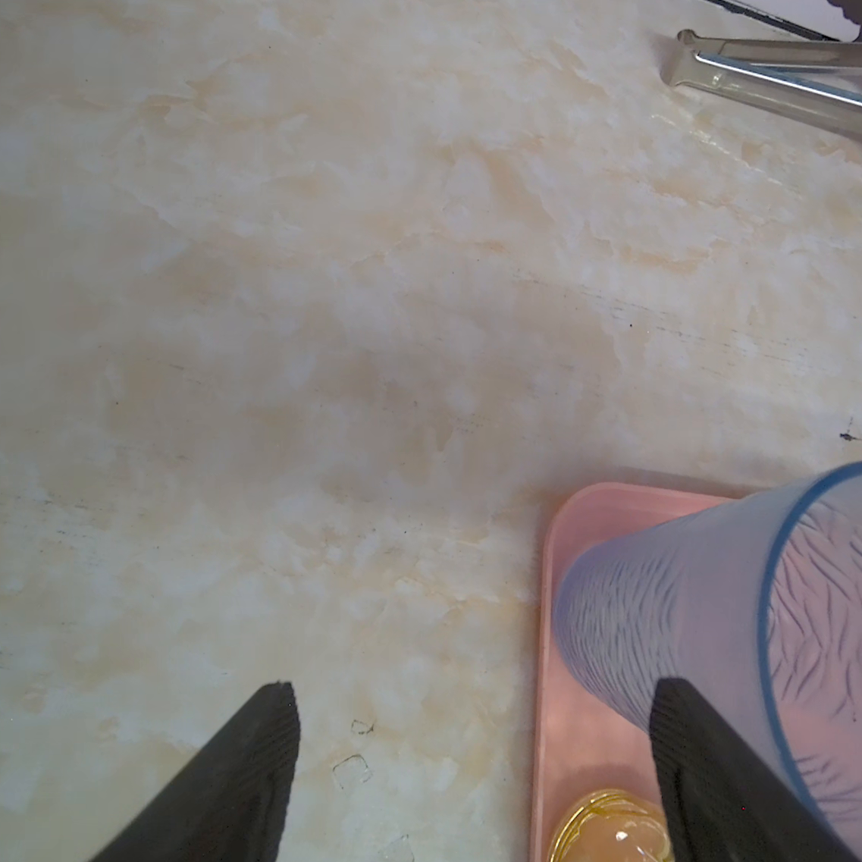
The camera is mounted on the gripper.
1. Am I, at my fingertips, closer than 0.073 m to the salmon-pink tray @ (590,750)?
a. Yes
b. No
b
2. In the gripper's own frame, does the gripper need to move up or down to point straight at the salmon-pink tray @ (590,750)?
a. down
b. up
a
